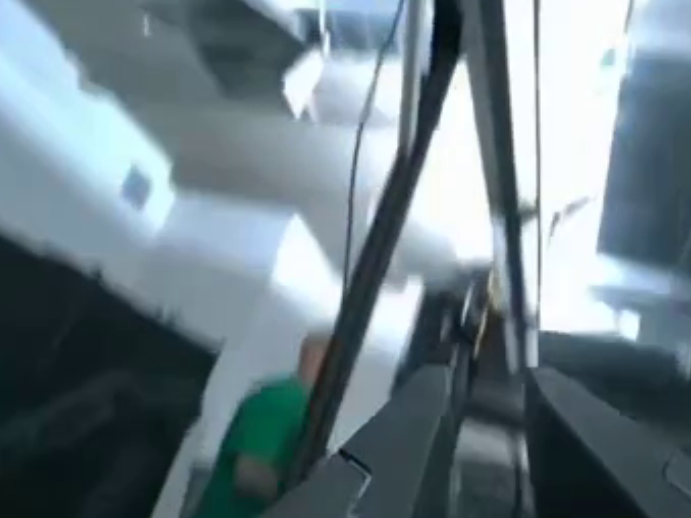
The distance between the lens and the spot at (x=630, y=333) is 3.40 m.
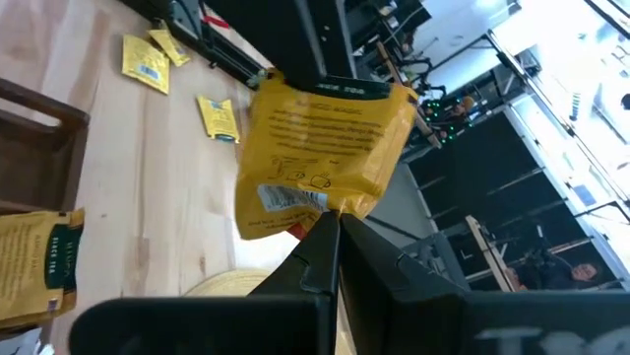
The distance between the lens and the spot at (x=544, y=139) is 4.18 m.
